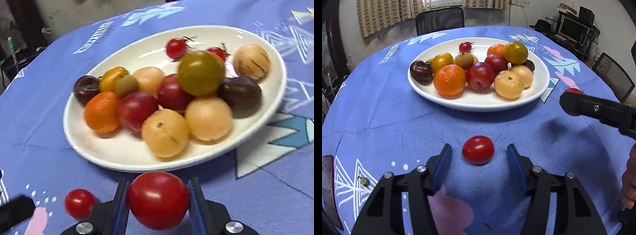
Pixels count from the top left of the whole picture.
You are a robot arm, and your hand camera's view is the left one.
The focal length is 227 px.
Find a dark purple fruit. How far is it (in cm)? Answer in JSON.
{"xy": [241, 96], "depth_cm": 18.7}
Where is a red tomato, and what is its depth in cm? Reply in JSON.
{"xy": [158, 199], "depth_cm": 10.3}
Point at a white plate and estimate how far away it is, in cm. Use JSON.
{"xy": [104, 160], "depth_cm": 18.2}
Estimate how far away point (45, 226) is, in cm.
19.0
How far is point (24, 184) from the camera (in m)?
0.240
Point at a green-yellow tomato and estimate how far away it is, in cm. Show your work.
Location: (201, 73)
Edge pixels: (177, 75), (225, 72)
Apparent size = √((225 - 177)² + (75 - 72)²) = 48 px
Actual size ≈ 4.0 cm
Depth = focal length × actual size / apparent size = 227 × 4.0 / 48 = 18.9 cm
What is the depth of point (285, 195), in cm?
14.5
